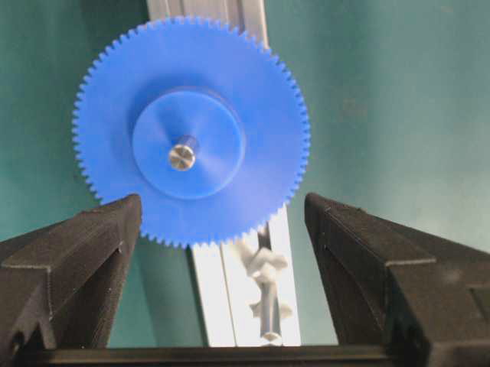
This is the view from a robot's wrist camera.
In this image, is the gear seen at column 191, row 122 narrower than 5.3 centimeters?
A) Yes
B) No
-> B
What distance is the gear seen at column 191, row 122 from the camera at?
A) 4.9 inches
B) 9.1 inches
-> B
